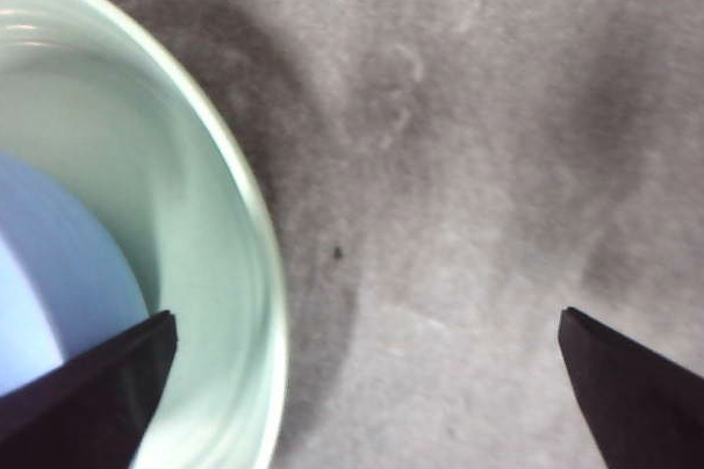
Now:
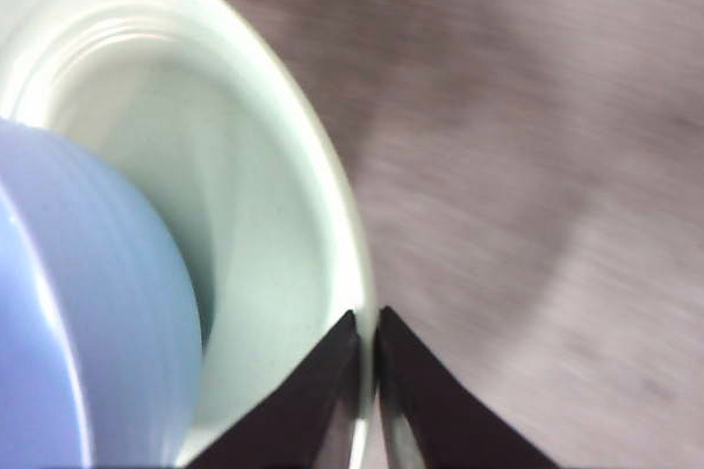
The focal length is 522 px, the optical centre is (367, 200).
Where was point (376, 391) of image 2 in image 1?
on the gripper
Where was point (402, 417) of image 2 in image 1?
on the gripper
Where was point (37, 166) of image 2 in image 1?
out of view
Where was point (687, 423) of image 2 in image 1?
[380, 291]
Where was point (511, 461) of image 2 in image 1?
on the gripper
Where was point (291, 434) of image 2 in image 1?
on the gripper
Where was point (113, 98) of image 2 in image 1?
out of view
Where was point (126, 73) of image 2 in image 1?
out of view
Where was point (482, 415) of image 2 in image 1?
on the gripper
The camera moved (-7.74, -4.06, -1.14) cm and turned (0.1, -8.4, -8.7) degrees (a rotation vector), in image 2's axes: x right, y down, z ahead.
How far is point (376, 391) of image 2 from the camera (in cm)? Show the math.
Match in image 1: it moves with the camera, so can't triangulate
Depth ~ 12.0 cm
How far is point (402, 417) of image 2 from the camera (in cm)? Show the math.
Match in image 1: it moves with the camera, so can't triangulate
Depth ~ 8.6 cm
